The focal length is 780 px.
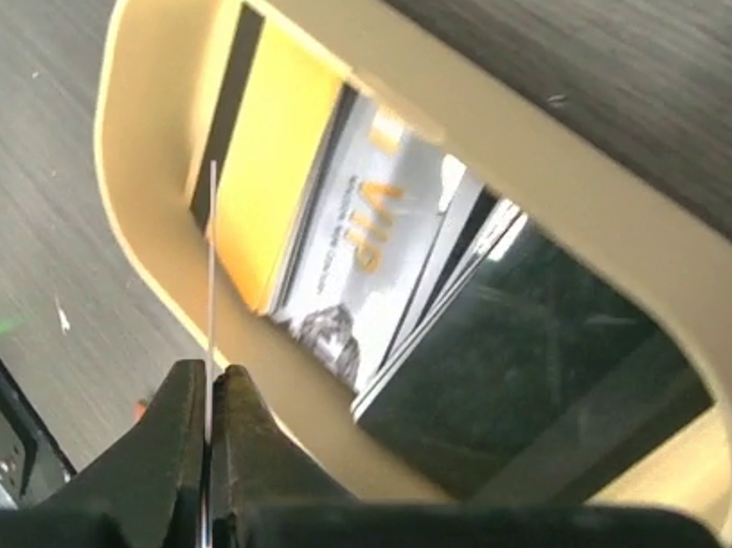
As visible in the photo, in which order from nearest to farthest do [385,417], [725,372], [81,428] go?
[725,372], [385,417], [81,428]

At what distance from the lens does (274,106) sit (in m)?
0.205

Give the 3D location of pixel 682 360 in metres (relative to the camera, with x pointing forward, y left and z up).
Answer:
(0.166, -0.061, -0.017)

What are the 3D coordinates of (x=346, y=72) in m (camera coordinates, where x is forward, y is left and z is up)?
(0.160, 0.005, 0.041)

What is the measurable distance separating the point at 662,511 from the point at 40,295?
1.326ft

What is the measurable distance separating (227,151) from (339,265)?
0.049m

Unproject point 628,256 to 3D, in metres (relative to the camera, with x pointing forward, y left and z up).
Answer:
(0.144, -0.044, 0.003)

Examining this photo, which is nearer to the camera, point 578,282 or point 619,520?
point 619,520

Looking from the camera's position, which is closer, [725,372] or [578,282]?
[725,372]

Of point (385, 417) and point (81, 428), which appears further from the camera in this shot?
point (81, 428)

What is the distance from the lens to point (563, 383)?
180mm

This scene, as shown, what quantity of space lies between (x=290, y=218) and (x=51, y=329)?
244mm

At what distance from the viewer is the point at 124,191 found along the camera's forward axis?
0.239m

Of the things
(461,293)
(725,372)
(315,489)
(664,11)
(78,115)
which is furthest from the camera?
(78,115)

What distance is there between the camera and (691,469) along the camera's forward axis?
0.170 metres

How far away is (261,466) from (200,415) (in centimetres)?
2.2

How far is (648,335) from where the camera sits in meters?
0.168

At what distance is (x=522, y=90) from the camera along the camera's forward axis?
7.33 inches

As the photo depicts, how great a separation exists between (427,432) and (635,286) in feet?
0.268

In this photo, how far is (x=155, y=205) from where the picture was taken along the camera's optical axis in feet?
0.805

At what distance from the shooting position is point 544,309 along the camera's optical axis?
17.6cm

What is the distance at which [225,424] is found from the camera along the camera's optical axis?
10.4 centimetres

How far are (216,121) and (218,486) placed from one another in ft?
0.522
